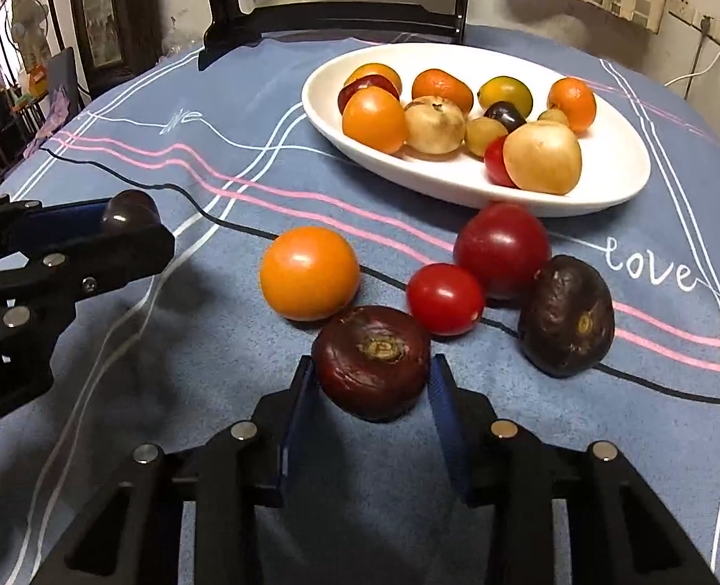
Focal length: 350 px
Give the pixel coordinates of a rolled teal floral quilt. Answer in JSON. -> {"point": null}
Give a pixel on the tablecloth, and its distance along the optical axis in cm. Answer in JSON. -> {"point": [201, 360], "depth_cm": 13.4}
